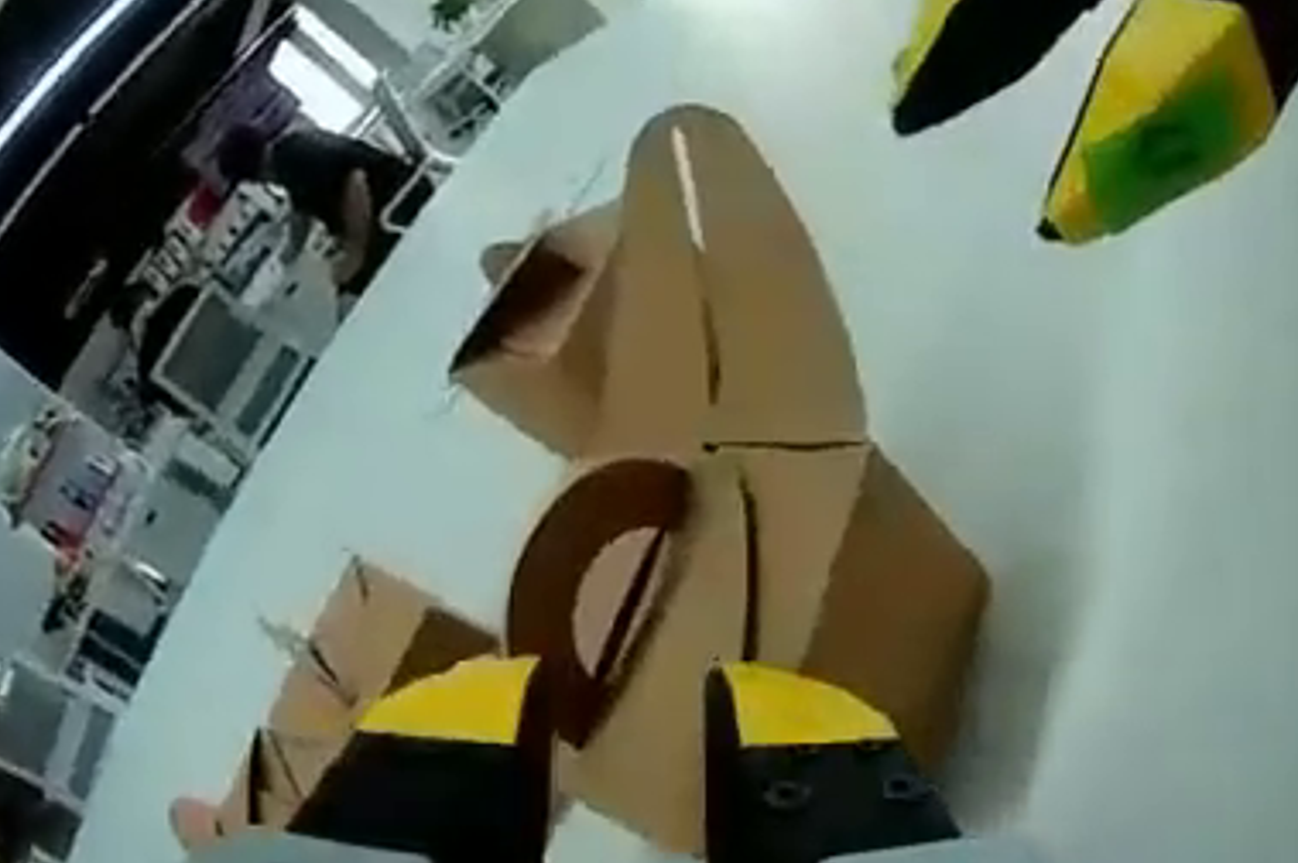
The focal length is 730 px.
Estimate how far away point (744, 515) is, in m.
0.15
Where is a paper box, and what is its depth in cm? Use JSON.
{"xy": [734, 525], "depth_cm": 15.4}
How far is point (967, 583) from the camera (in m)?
0.17
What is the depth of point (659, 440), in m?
0.19
